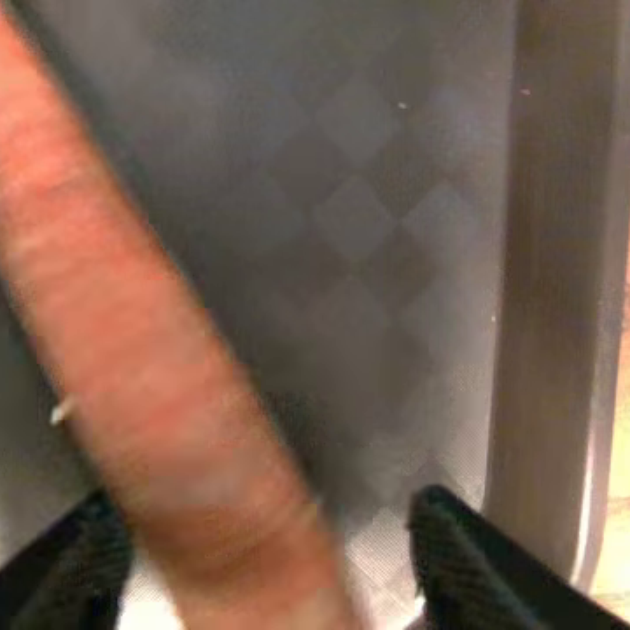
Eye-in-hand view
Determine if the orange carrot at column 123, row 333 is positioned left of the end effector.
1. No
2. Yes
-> 2. Yes
